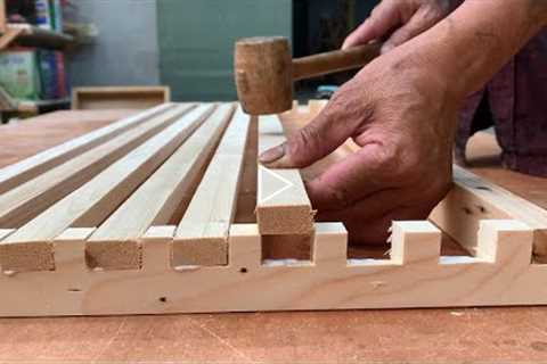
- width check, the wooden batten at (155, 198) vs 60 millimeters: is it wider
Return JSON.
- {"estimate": false}
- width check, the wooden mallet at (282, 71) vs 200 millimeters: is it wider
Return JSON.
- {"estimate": false}
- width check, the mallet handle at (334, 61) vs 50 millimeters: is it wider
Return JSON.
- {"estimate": false}
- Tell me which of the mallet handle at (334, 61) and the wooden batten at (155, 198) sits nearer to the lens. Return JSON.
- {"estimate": "wooden batten"}
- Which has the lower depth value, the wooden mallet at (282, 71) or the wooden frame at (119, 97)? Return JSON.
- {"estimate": "wooden mallet"}
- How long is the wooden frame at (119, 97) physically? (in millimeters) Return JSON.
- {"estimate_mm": 312}
